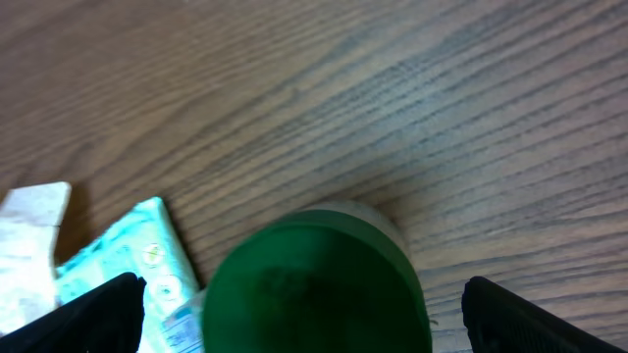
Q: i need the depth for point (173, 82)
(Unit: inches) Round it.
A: 8
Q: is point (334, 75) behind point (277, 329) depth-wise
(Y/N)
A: Y
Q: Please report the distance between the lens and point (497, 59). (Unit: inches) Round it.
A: 6
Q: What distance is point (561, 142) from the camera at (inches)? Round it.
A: 6
